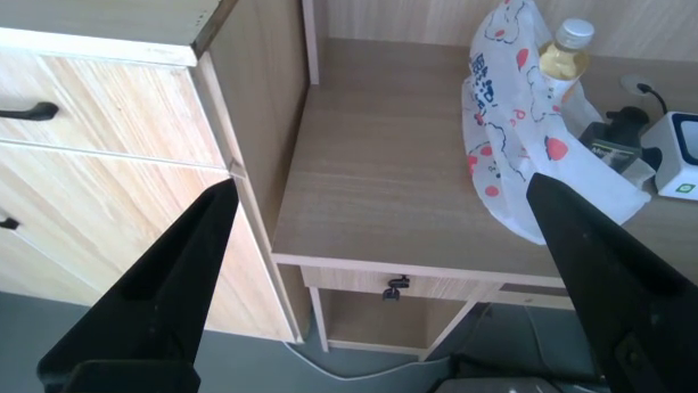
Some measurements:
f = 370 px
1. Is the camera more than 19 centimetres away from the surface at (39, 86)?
Yep.
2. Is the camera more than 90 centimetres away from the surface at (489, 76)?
Nope.
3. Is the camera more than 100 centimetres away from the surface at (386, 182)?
Nope.
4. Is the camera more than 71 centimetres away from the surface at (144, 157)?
Nope.
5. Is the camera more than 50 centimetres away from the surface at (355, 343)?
Yep.
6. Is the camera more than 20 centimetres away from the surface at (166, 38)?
Yep.
